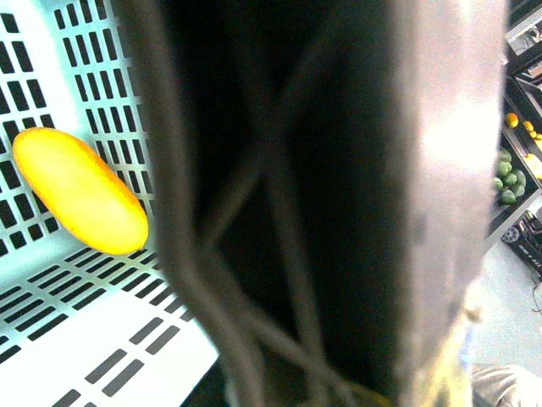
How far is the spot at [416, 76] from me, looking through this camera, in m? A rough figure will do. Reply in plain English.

Relative to the camera, the spot at [416, 76] sits at a depth of 0.07 meters.

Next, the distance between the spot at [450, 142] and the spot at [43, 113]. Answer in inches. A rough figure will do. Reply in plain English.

From the spot at [450, 142] to the spot at [43, 113] it is 12 inches.

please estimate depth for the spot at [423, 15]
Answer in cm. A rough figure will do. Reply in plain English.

The spot at [423, 15] appears at a camera distance of 7 centimeters.

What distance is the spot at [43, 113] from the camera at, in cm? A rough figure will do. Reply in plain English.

In camera coordinates, the spot at [43, 113] has a depth of 28 centimeters.

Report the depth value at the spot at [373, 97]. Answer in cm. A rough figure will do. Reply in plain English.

Measured from the camera, the spot at [373, 97] is 8 centimeters away.

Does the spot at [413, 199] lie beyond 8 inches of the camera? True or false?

False.

